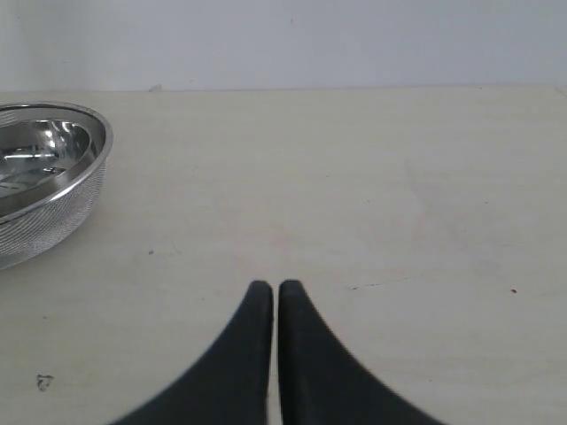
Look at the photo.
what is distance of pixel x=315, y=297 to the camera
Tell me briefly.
Maybe 32.7 cm.
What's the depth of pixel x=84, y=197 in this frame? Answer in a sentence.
I'd estimate 35.0 cm.
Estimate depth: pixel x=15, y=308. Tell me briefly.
Estimated at 33.1 cm.
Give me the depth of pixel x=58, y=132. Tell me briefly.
Around 42.9 cm.
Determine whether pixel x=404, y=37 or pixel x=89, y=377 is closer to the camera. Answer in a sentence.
Pretty sure it's pixel x=89, y=377.
